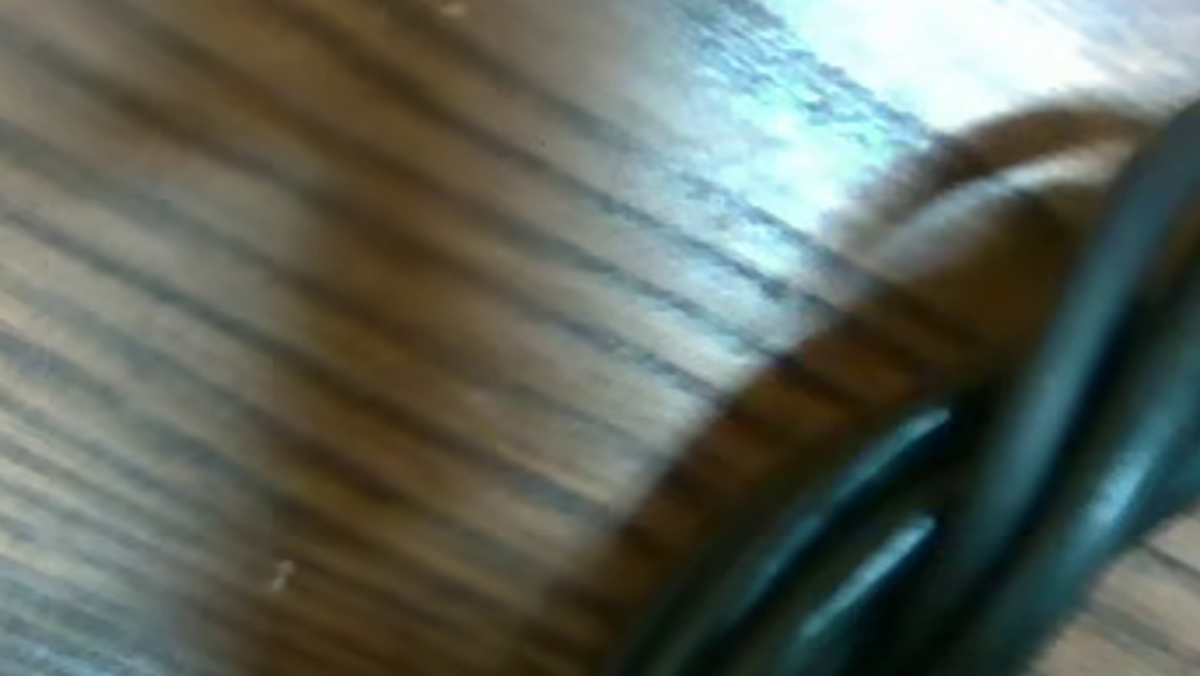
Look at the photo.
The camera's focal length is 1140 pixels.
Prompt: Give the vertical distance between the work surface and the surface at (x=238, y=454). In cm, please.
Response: 0.0 centimetres.

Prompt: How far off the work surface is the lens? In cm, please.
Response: 8.5 centimetres.

